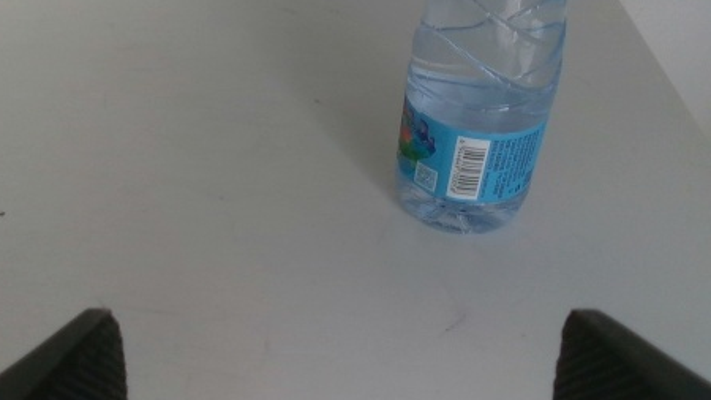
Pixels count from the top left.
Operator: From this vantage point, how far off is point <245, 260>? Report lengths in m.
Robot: ~0.321 m
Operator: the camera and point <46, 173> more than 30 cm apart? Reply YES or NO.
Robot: YES
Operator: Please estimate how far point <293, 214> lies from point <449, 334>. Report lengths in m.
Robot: ~0.098 m
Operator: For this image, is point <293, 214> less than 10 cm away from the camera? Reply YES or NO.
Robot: NO
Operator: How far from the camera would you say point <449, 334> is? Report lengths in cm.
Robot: ~29.8 cm
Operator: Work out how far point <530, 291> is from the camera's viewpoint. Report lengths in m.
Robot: ~0.322 m
